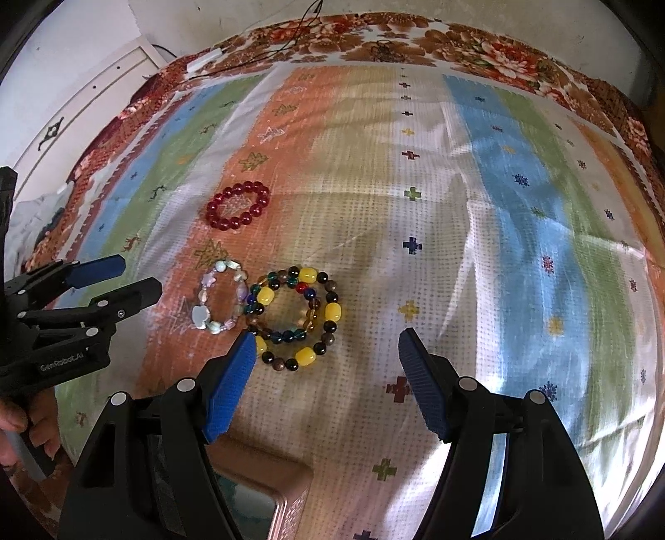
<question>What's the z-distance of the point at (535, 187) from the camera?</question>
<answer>Approximately 21.7 cm.</answer>
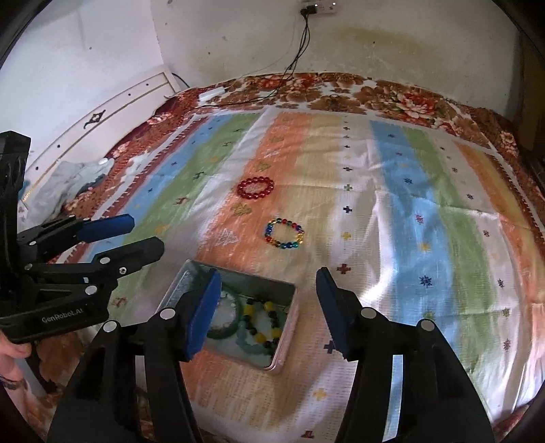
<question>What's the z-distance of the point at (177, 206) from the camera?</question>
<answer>Approximately 40.7 cm.</answer>
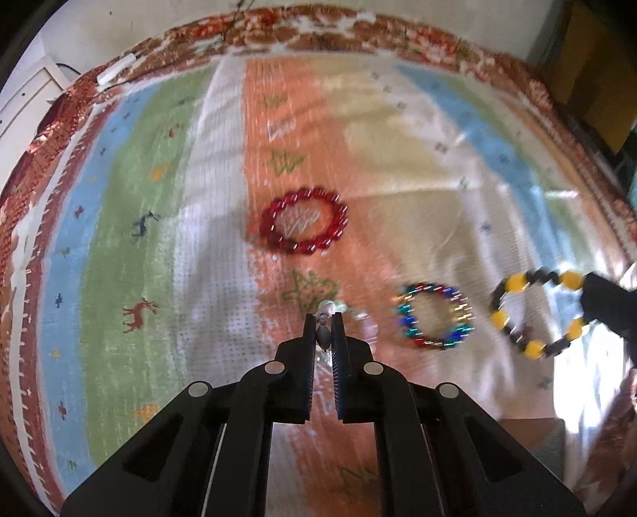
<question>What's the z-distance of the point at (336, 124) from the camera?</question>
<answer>Approximately 26.2 cm.</answer>
